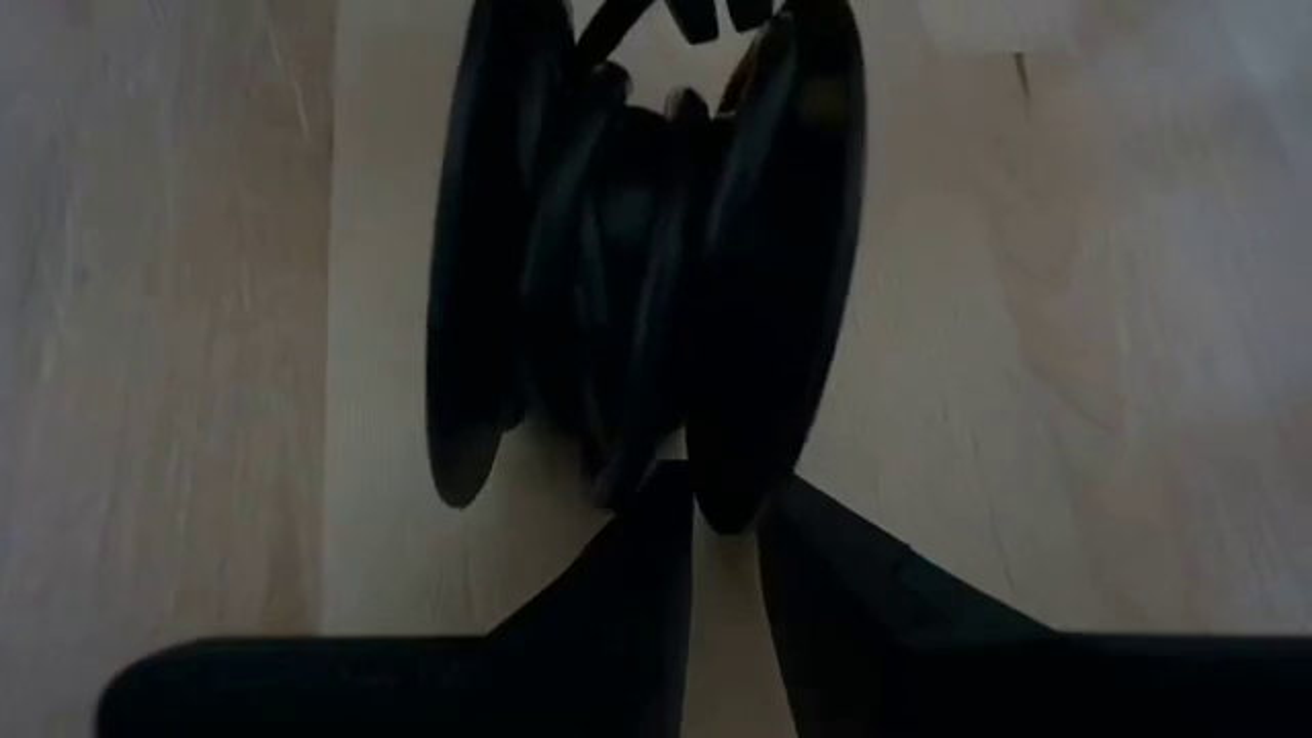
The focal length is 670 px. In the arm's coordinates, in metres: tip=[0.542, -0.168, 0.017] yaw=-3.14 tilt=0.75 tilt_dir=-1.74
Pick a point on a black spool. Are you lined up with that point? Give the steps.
Black spool: pixel (638, 267)
Spot straight below the gripper: (722, 490)
Error right in the picture ≈ -0.019 m
Error up in the picture ≈ 0.016 m
Picture right, in the arm's axes = (cos(yaw), sin(yaw)) = (cos(-3.14), sin(-3.14)) = (-1.000, -0.002)
Picture up, in the arm's axes = (-sin(yaw), cos(yaw)) = (0.002, -1.000)
Move = error right × picture right + error up × picture up = -0.019 × (-1.000, -0.002) + 0.016 × (0.002, -1.000) = (0.019, -0.016) m
New position = tip + move = (0.542, -0.168) + (0.019, -0.016) = (0.561, -0.184) m
Distance to move = √(0.019² + (-0.016)²) = 0.025 m
Lined up (within 0.02 m)? 0.025 ≥ 0.02, so no
